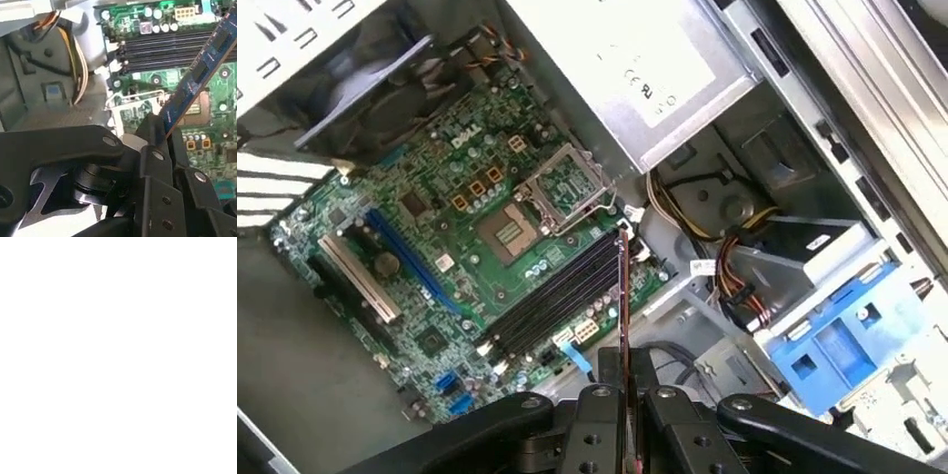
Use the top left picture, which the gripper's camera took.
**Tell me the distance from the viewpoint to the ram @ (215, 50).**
~0.142 meters

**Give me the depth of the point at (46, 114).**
~0.356 meters

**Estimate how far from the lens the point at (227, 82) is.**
~0.356 meters

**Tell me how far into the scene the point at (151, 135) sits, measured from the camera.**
~0.142 meters

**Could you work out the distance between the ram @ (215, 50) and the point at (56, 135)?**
~0.082 meters

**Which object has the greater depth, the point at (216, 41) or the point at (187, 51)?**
the point at (187, 51)

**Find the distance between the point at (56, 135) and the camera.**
~0.101 meters

